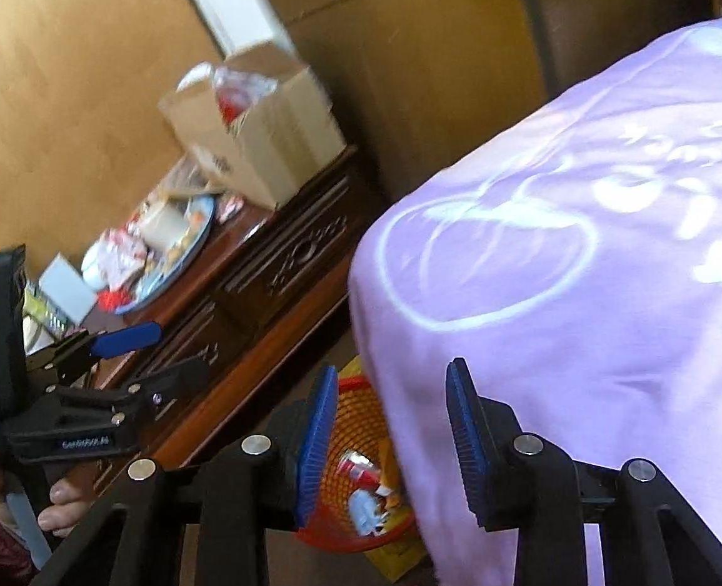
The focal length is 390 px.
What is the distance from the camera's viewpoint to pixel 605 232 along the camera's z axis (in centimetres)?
20.3

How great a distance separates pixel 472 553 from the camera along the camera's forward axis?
0.164m

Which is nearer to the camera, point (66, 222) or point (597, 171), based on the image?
point (597, 171)

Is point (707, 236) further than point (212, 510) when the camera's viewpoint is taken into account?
Yes

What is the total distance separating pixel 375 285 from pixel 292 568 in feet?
2.267

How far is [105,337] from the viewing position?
0.237 meters

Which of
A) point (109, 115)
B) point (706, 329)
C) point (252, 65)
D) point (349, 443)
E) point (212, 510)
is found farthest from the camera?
point (109, 115)

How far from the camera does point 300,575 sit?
62.2 cm

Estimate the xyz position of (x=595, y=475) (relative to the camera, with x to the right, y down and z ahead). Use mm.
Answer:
(53, 43, 69)

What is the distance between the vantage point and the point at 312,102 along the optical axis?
59.8 centimetres

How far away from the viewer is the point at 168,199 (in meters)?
0.751

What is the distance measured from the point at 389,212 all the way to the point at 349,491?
39.8 centimetres

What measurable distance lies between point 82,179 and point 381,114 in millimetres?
754

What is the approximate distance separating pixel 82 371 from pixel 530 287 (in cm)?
30.0

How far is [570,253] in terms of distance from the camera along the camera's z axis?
8.22 inches

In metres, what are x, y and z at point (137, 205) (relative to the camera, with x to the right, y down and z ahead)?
(-0.593, -0.221, 0.873)

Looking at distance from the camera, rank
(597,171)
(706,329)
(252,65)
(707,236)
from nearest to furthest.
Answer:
(706,329) → (707,236) → (597,171) → (252,65)

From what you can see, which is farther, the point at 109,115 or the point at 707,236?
the point at 109,115

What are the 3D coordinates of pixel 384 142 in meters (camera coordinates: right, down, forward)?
(0.044, -0.294, 0.714)

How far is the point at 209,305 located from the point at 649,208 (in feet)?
2.114

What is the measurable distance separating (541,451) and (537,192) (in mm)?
226

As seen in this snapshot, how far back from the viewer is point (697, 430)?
0.115 m

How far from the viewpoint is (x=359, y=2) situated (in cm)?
46.1
